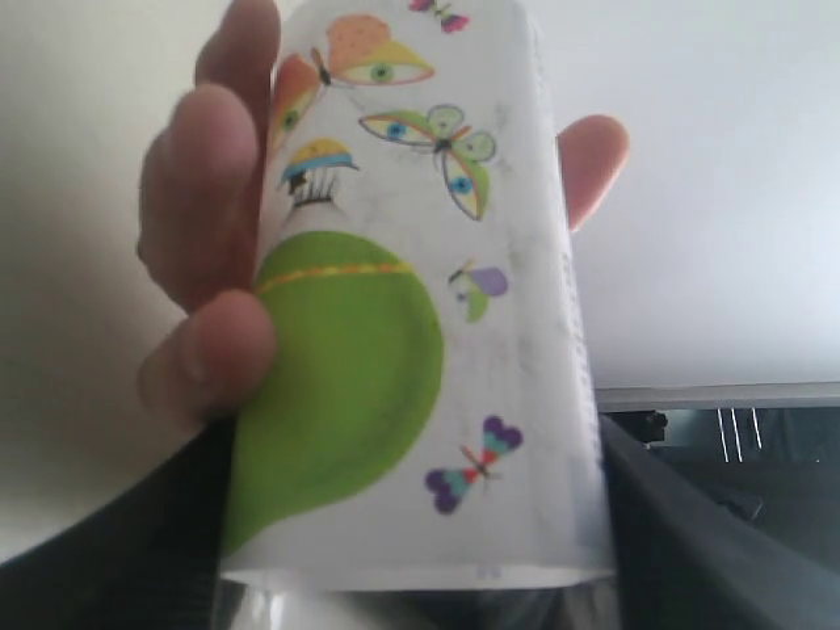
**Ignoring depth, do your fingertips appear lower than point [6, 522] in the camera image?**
no

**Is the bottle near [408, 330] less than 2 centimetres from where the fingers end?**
no

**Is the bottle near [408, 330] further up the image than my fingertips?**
yes

